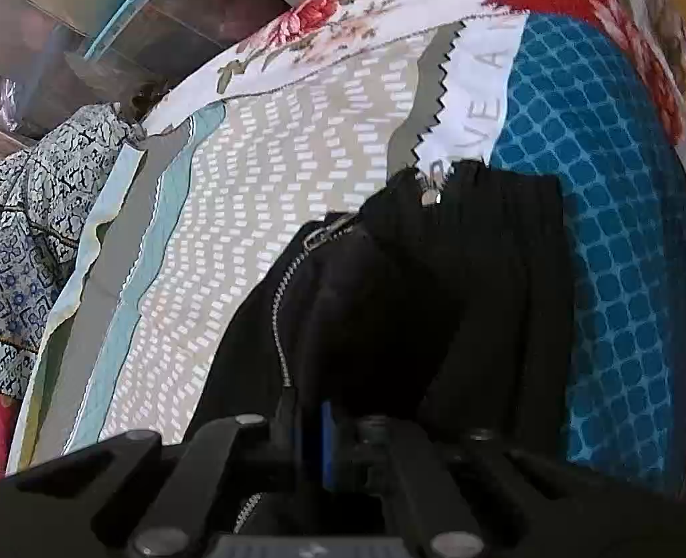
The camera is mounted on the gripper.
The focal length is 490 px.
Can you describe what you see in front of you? A dark garment with a metal zipper lies just beyond my black gripper. Under it is a patchwork-like spread of fabrics, including beige with white dashes, bright blue with a grid-like pattern, and some floral cloth. Another patterned cloth is bunched up on the left.
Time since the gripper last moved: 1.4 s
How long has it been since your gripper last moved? It has been 1.4 seconds since my gripper last moved.
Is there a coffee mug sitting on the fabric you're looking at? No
Need depth of the spot near 462,285 from the camera. Measure in centimeters. Digits only. 17.4
Which is farther out, pixel 562,103 or pixel 181,71? pixel 181,71
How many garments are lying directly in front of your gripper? One
